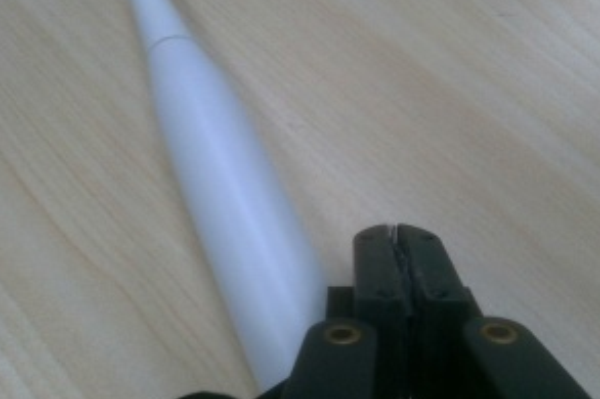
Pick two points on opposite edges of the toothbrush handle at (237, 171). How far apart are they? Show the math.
Actual size ≈ 2.5 cm
Endpoints: (183, 193), (267, 160)
Apparent size = √((267 − 183)² + (193 − 160)²) = 90 px
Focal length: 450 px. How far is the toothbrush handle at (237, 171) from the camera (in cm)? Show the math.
Depth = focal length × actual size / apparent size = 450 × 2.5 / 90 = 12.5 cm
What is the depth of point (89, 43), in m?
0.151
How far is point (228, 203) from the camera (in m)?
0.112
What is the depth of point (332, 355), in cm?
6.6
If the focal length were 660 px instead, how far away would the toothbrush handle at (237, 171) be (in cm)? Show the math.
Depth = focal length × actual size / apparent size = 660 × 2.5 / 90 = 18.3 cm
